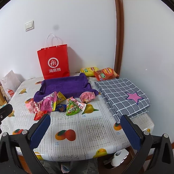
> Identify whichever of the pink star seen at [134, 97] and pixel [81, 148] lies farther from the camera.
the pink star seen at [134, 97]
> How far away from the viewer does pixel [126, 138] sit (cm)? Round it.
25 cm
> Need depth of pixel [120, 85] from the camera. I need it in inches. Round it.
21 in
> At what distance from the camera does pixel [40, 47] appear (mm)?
569 mm
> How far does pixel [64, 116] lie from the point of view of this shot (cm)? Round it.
35 cm
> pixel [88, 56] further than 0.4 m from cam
yes
